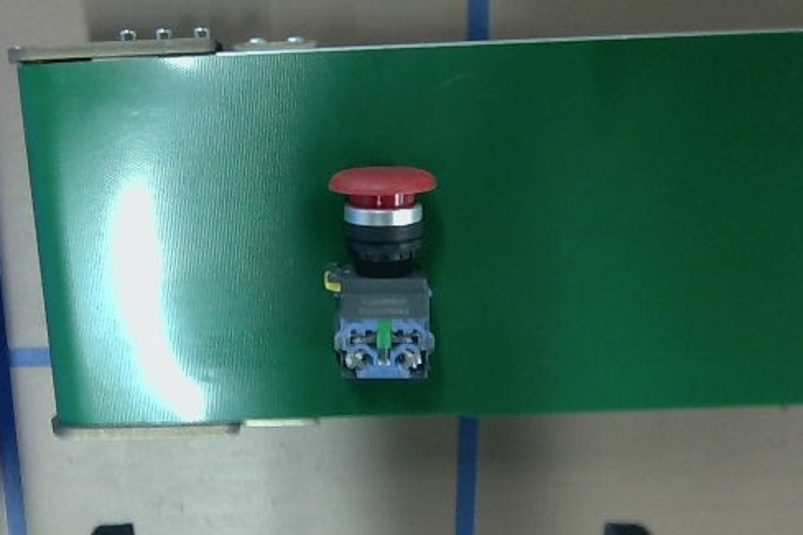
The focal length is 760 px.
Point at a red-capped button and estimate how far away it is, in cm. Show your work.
Position in the image: (372, 186)
Edge pixels: (329, 187), (435, 187)
Size in the image = 435 - 329 = 106 px
Physical size ≈ 4.0 cm
Distance = focal length × physical size / size in the image = 760 × 4.0 / 106 = 28.7 cm
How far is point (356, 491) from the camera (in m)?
0.40
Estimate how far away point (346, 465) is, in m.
0.40
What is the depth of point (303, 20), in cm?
35.8
